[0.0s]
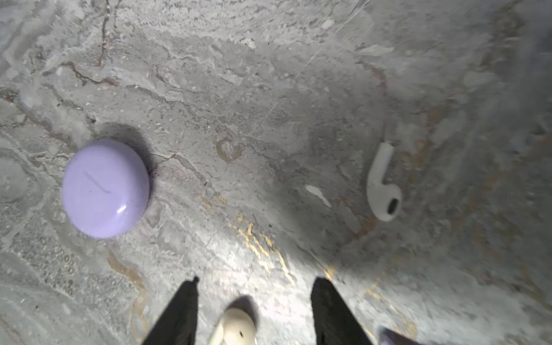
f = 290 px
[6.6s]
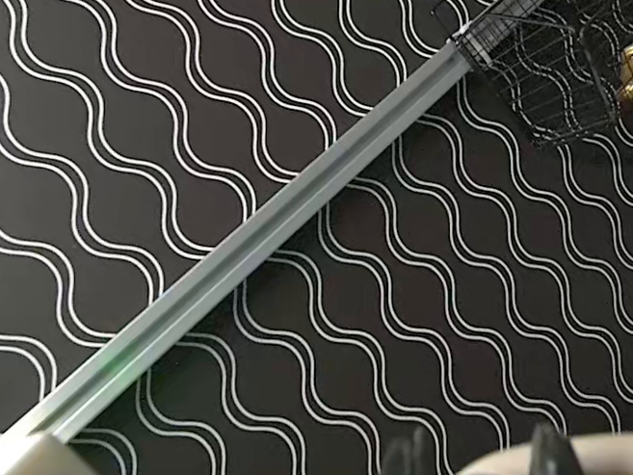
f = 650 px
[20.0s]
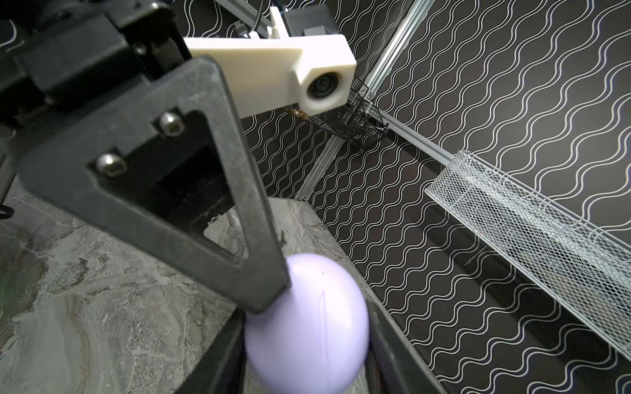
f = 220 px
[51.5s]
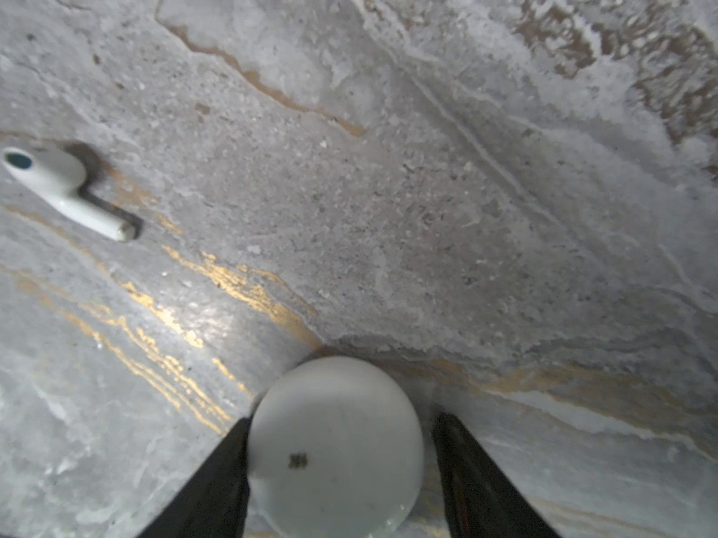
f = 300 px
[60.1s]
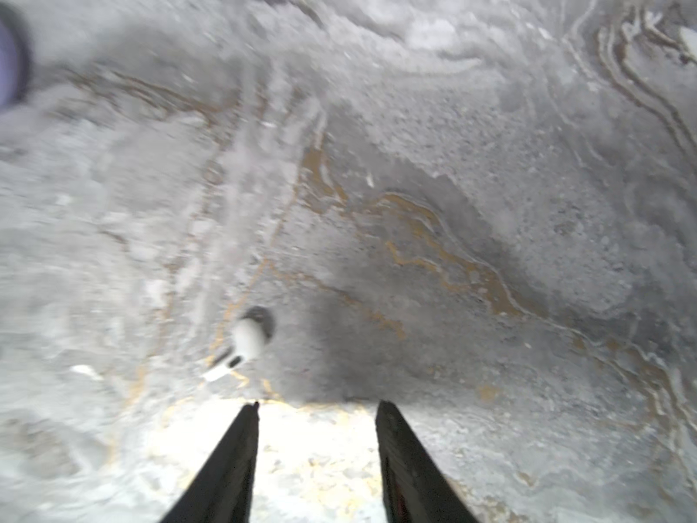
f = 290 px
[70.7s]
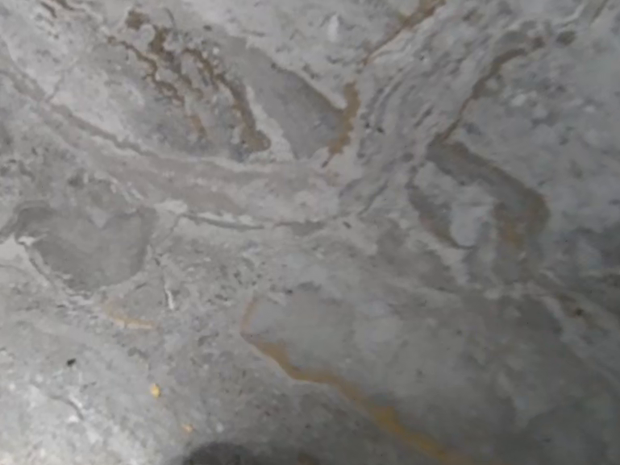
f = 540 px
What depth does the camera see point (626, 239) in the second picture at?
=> 0.595 m
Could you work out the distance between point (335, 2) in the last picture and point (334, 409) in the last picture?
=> 0.078 m
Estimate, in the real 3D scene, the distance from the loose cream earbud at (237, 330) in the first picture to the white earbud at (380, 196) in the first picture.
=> 0.089 m
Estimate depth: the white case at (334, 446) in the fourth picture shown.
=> 0.076 m
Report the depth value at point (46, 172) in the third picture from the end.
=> 0.075 m
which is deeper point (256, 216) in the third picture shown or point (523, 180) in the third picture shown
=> Point (523, 180) in the third picture shown
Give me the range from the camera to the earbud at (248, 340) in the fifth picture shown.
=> 0.135 m
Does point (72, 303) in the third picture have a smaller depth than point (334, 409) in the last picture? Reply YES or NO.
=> NO
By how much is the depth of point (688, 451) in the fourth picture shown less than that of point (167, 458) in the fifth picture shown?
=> 0.025 m
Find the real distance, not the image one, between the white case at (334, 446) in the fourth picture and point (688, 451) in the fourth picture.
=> 0.119 m
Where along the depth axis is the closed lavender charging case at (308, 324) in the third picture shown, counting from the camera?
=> 0.078 m
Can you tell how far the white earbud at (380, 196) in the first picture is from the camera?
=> 0.132 m
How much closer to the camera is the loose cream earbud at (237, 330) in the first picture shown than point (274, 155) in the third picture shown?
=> 0.589 m
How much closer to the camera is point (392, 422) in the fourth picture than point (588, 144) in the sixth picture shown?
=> 0.036 m
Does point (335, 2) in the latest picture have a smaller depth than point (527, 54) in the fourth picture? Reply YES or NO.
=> NO
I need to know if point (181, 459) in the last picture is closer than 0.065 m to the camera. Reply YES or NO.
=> NO
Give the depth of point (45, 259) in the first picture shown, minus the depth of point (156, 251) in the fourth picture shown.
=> 0.092 m
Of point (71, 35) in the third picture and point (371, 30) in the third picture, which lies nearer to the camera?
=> Point (71, 35) in the third picture
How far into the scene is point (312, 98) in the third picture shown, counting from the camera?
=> 0.128 m
